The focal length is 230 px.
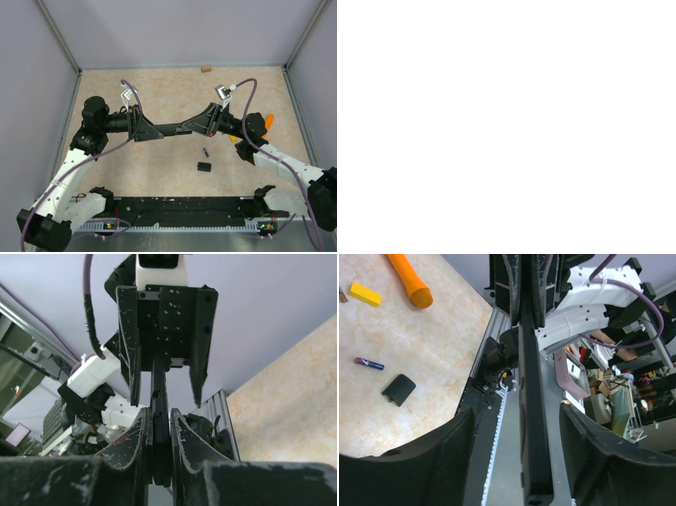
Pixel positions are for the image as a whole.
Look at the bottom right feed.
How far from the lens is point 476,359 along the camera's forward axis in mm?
630

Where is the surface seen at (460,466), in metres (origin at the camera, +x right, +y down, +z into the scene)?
(-0.021, 0.040, 0.106)

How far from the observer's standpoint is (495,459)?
1.765 ft

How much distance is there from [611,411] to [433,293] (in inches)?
97.83

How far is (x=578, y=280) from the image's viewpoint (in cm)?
37.2

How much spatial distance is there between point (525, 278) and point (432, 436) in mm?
140

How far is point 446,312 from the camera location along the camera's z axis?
0.612 metres

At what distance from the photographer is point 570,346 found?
3.596 ft

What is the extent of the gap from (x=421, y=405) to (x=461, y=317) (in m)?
0.301

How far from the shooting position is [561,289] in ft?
1.138

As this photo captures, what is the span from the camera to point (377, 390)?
0.406 m

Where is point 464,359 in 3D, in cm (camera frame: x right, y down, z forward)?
(-11.1, -5.5, 59.6)

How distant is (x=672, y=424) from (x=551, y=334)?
13.262ft

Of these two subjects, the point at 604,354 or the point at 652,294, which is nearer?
the point at 652,294

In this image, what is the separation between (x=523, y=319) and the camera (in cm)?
15.5

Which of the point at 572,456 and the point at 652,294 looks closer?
the point at 572,456

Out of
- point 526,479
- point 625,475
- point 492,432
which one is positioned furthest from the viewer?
point 492,432
